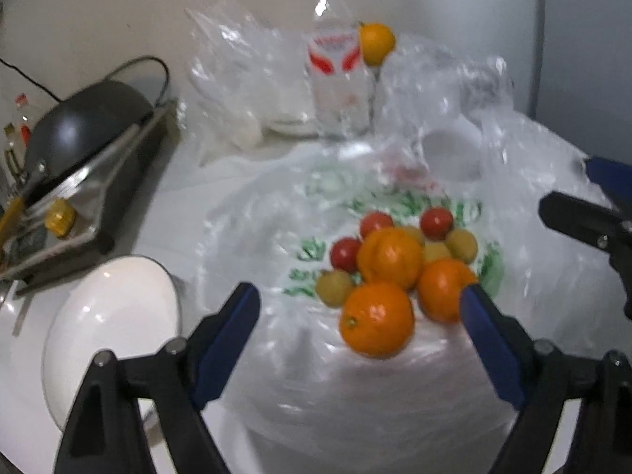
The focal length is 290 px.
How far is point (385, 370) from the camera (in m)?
0.153
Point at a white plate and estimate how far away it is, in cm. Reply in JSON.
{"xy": [124, 310], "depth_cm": 18.1}
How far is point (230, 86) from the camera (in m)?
0.278
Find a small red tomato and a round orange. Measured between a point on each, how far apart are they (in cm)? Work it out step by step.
Small red tomato: at (437, 220), depth ~ 22.0 cm
Round orange: at (377, 320), depth ~ 14.3 cm
Difference across the image ~ 7.2 cm
Depth difference = 22.0 - 14.3 = 7.7 cm
Straight-line distance = sqrt(difference across the image**2 + depth difference**2) = sqrt(7.2**2 + 7.7**2) = 10.5 cm
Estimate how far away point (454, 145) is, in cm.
24.2
